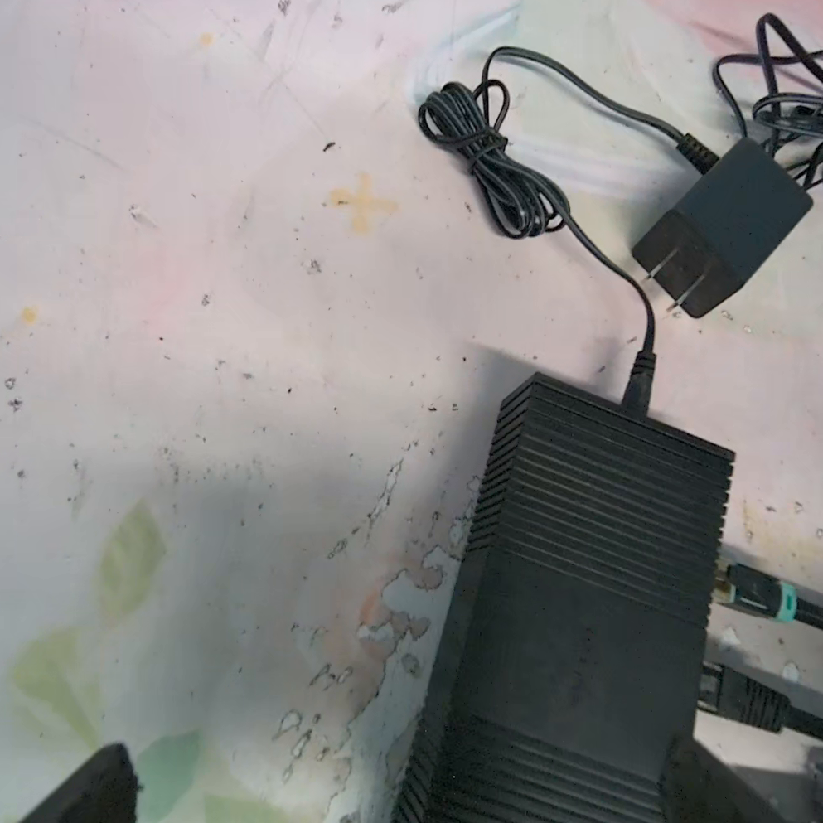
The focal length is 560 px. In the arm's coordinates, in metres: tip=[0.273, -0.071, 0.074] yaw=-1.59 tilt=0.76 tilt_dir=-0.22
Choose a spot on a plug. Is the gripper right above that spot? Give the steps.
Plug: at (738, 212)
Going straight down, the gripper lands at: (343, 705)
Offset right in the image ~ 0.130 m
Offset up in the image ~ 0.148 m
Image right, in the arm's axes = (cos(yaw), sin(yaw)) = (cos(-1.59), sin(-1.59)) = (-0.019, -1.000)
Image up, in the arm's axes = (-sin(yaw), cos(yaw)) = (1.000, -0.019)
Move = offset right * image right + offset up * image up = 0.130 * (-0.019, -1.000) + 0.148 * (1.000, -0.019) = (0.146, -0.133) m
New position = tip + move = (0.273, -0.071) + (0.146, -0.133) = (0.419, -0.204) m
Length of the move = sqrt(0.146**2 + (-0.133)**2) = 0.197 m
Lined up (within 0.02 m)? 0.197 >= 0.02, so no
